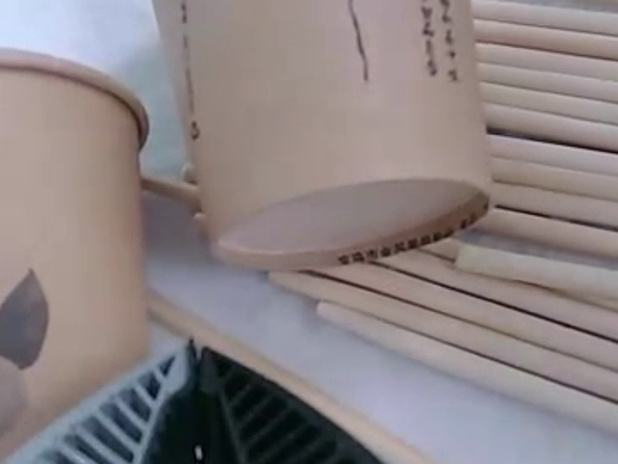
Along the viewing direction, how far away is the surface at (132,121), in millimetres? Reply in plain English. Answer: Approximately 152 mm.
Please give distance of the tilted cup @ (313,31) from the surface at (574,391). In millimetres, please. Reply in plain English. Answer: My estimate is 87 mm.
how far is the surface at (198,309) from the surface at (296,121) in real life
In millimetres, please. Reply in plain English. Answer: approx 59 mm
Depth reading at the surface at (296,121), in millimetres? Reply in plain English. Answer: The camera is 118 mm from the surface at (296,121).
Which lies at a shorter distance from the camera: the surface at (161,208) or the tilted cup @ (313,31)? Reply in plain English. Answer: It's the tilted cup @ (313,31).
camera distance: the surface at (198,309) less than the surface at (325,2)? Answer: nope
